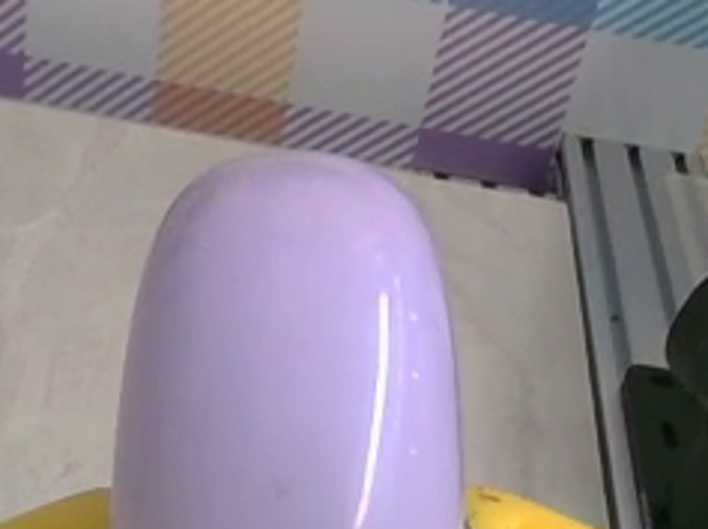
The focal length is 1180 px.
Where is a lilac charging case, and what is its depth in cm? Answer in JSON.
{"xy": [285, 479], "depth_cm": 5.8}
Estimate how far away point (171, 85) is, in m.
0.773
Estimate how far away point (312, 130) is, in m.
0.776
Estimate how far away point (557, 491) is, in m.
0.502
